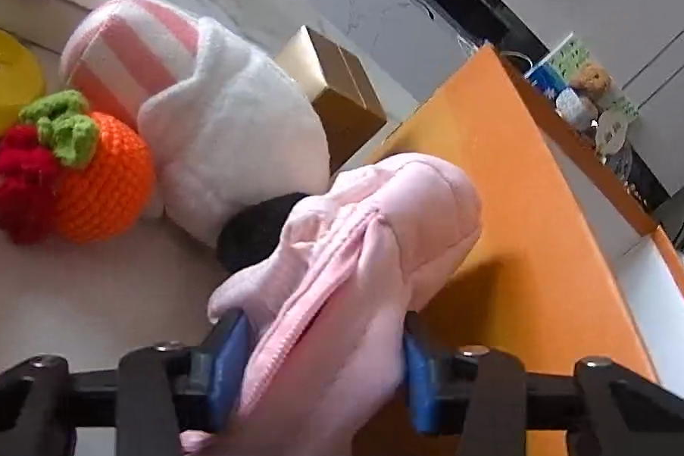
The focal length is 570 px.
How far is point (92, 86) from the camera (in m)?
0.192
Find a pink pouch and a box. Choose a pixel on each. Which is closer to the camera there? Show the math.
Pink pouch: at (368, 252), depth ≈ 12.1 cm
Box: at (330, 74), depth ≈ 29.1 cm
Compare the depths: 12.1 < 29.1
Answer: pink pouch
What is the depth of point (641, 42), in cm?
171.3
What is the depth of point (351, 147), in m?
0.314
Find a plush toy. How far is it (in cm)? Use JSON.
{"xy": [73, 173], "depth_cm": 17.0}
